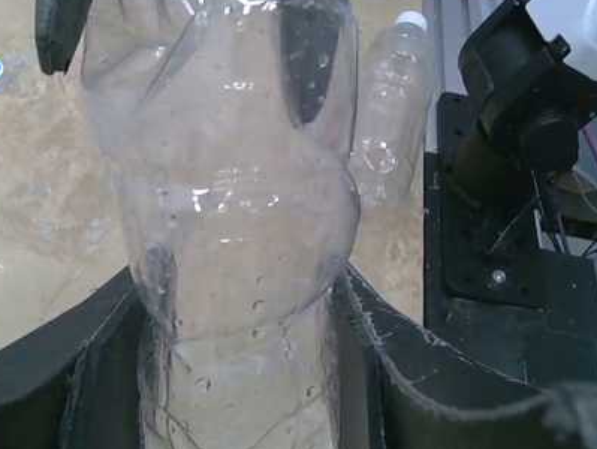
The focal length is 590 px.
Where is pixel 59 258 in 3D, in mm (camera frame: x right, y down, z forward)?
(-155, 22, 374)

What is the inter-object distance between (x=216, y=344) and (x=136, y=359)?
0.096 ft

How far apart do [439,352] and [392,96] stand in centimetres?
36.7

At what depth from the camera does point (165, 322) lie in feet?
0.31

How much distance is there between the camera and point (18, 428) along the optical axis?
0.06 meters

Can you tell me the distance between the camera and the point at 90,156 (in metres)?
0.42

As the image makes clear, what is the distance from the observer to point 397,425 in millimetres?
67

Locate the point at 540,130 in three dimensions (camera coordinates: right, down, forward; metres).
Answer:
(0.141, -0.055, 0.342)

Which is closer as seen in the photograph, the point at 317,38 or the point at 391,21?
the point at 317,38

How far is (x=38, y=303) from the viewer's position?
14.00 inches

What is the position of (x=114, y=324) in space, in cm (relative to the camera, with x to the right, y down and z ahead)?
(-3.2, 1.7, 10.1)

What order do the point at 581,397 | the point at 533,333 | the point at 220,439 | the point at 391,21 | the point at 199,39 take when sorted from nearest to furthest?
1. the point at 581,397
2. the point at 199,39
3. the point at 220,439
4. the point at 533,333
5. the point at 391,21

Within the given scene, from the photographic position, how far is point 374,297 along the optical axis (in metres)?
0.12

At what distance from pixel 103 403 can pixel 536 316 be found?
0.36 meters

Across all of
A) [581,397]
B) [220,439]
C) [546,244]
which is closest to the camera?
[581,397]

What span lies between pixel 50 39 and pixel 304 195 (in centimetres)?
4.9

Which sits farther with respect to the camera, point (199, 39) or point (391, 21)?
point (391, 21)

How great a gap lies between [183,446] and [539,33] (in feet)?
1.03

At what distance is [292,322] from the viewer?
0.324 ft

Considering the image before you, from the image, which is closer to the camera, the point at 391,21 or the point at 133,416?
the point at 133,416

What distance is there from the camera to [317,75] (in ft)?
0.29

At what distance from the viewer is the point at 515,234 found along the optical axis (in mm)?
431
